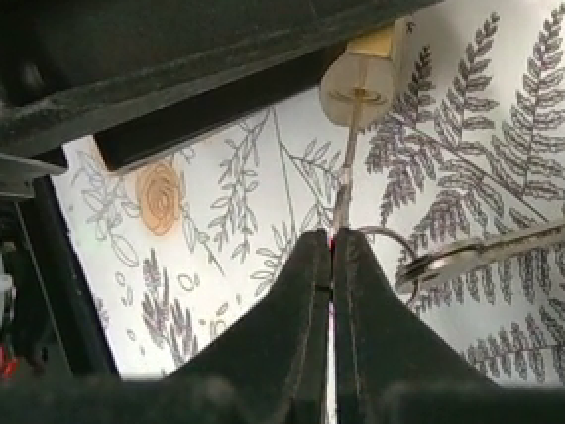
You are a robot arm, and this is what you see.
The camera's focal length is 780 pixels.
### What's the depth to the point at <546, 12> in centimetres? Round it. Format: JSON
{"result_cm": 17}

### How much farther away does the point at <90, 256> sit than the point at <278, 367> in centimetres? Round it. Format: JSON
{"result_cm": 24}

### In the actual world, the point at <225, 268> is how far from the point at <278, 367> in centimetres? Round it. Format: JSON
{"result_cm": 17}

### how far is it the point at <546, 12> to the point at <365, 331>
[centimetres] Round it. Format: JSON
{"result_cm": 11}

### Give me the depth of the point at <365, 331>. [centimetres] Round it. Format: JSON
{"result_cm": 9}

